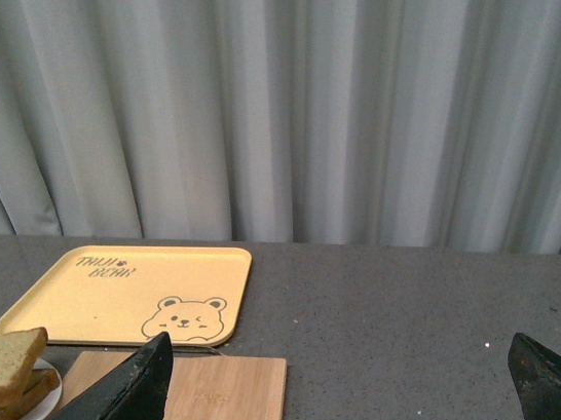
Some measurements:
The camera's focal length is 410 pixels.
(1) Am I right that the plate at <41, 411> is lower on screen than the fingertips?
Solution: Yes
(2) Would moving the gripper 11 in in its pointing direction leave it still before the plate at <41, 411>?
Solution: No
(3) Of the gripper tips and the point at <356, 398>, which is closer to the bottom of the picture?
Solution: The point at <356, 398>
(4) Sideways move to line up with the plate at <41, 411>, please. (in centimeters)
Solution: Left: 25.9 cm
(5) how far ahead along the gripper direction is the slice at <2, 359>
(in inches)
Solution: 7.8 in
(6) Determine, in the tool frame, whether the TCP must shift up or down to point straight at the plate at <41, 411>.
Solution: Down
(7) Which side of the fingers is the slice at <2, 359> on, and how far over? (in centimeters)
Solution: Left: 28.3 cm
